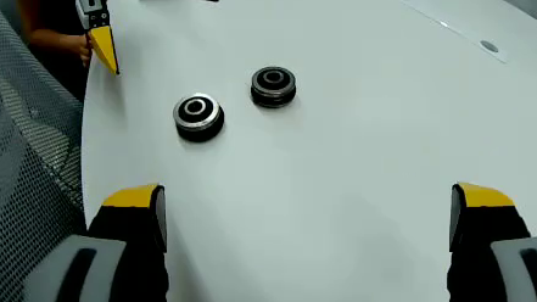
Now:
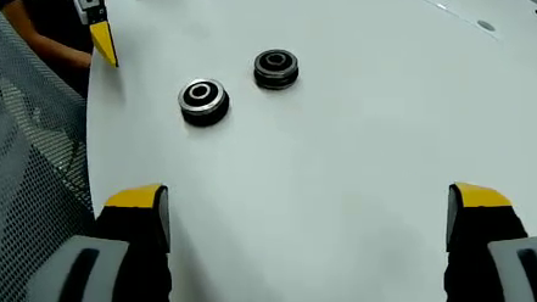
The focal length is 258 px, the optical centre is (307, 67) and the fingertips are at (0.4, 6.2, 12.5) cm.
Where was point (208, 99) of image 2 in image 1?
[203, 115]
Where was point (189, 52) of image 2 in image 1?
[189, 63]
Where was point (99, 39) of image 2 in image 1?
[100, 44]
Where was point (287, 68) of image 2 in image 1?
[285, 87]
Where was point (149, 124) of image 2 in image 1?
[145, 136]
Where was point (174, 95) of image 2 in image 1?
[170, 109]
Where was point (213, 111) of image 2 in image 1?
[207, 127]
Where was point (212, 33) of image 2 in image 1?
[214, 43]
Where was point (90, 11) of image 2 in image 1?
[92, 15]
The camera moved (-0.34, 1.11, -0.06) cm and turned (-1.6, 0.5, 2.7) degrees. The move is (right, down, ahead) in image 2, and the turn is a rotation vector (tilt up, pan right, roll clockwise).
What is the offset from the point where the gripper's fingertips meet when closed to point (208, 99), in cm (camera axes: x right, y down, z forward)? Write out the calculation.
In image 1: (203, 115)
Lens distortion: too large to triangulate
Depth by eye ≈ 19.7 cm
Right of the camera ≈ -8.0 cm
Down from the camera ≈ 2.5 cm
From the fingertips = (right, down, depth) - fingertips = (-8.0, 2.5, 19.7) - (0.4, 6.2, 12.5) = (-8.4, -3.7, 7.2) cm
Between the fingers? no
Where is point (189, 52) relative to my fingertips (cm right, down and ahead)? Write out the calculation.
In image 1: (189, 63)
Lens distortion: small
Corrected for the turn = (189, 63) rotated by (1.6, -0.5, -2.7) degrees = (186, 61)
Shift in y = 61 - 52 = 9 px, too small to triangulate
Depth by eye ≈ 28.0 cm
Right of the camera ≈ -13.9 cm
Down from the camera ≈ -1.8 cm
From the fingertips = (right, down, depth) - fingertips = (-13.9, -1.8, 28.0) - (0.4, 6.2, 12.5) = (-14.3, -8.0, 15.5) cm
Between the fingers? no
